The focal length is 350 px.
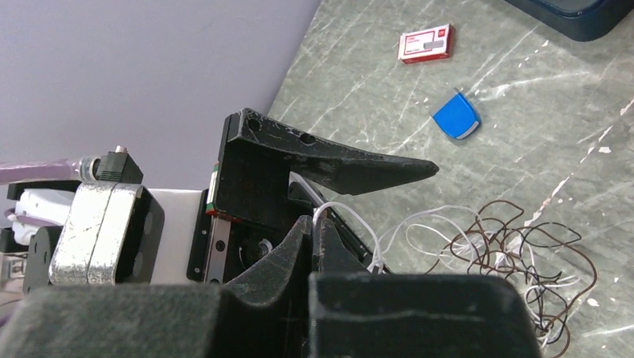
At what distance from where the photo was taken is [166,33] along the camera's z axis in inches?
21.87

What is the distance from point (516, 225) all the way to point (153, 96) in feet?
1.887

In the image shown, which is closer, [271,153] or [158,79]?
[271,153]

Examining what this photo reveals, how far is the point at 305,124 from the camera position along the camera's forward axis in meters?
0.631

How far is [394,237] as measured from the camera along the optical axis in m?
0.469

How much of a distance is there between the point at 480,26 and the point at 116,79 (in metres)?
0.532

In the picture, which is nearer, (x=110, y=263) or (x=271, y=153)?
(x=110, y=263)

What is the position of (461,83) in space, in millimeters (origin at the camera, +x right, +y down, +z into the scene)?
(180, -118, 424)

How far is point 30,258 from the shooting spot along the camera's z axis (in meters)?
0.225

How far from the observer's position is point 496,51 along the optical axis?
39.7 cm

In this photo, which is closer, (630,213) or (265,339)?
(265,339)

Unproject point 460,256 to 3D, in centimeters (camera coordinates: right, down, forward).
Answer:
(16.9, 9.1, 40.0)

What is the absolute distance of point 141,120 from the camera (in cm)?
61.2

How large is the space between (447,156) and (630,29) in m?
0.206

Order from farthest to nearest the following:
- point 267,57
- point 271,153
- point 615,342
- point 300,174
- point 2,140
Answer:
point 267,57, point 2,140, point 615,342, point 300,174, point 271,153

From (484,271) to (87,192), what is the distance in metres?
0.379

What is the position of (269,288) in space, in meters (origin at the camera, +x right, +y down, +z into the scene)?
(-0.010, 0.024, 0.076)

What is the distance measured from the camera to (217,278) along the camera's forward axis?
0.180 m

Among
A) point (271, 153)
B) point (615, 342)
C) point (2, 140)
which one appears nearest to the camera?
point (271, 153)

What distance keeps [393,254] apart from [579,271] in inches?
8.29

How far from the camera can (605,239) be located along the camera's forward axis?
30.5 cm

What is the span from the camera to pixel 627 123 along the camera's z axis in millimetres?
303

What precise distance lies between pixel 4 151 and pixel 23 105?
0.081 metres
